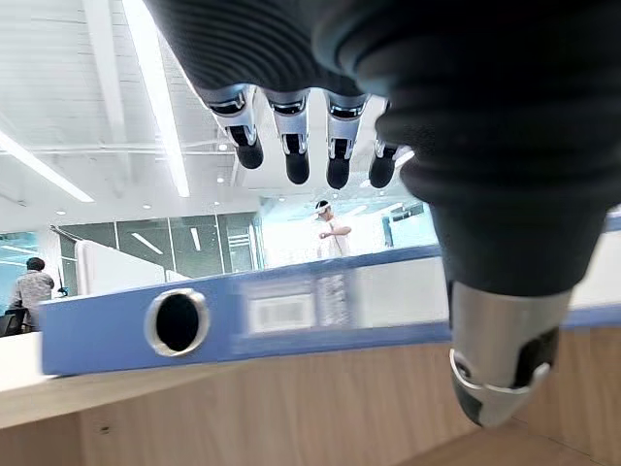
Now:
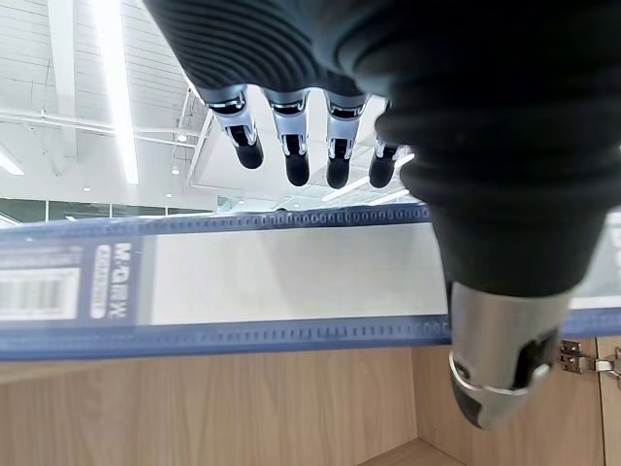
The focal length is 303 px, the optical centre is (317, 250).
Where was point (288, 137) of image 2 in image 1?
on the gripper
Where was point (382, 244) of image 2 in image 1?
hidden
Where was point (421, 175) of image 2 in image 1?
on the gripper
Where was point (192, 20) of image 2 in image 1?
on the gripper
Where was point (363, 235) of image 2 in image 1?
hidden
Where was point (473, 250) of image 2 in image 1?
on the gripper
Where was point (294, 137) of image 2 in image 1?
on the gripper
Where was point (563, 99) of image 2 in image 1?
on the gripper
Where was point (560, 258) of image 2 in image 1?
on the gripper
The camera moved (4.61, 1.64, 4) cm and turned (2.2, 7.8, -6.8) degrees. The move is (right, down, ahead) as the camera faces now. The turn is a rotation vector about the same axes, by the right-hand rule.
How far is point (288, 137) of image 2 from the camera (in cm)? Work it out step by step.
Same point in image 1: it moves with the camera, so can't triangulate
Estimated depth ≈ 12.9 cm
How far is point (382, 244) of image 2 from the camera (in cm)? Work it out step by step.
Same point in image 1: hidden, so can't triangulate
Estimated depth ≈ 10.1 cm
